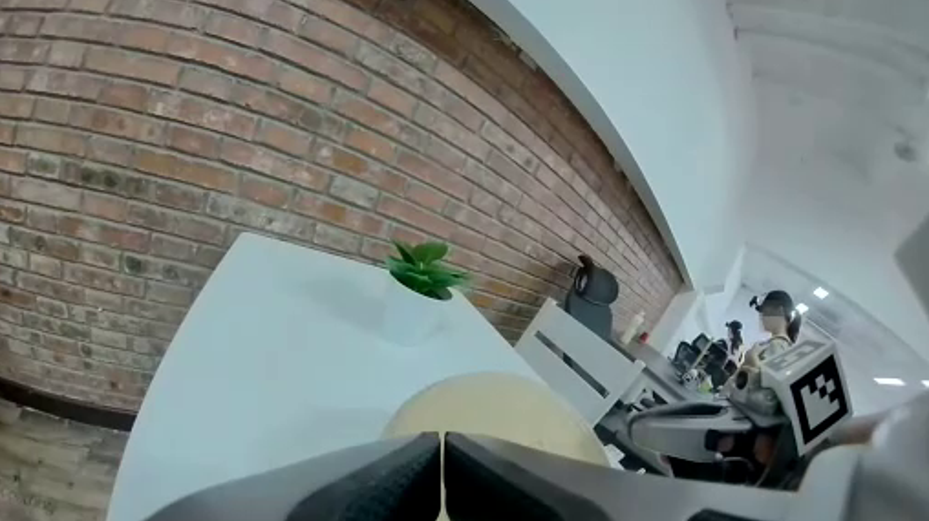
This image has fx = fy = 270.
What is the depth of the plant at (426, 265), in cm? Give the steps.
True size ≈ 11.3 cm
Edges: (395, 248), (461, 284)
Size in pixels = sqrt((461 - 395)^2 + (284 - 248)^2) = 75 px
Depth = focal length * true size / size in pixels = 270 * 11.3 / 75 = 40.7 cm
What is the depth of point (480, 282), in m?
0.932
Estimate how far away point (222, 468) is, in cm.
15.8
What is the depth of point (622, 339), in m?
1.456
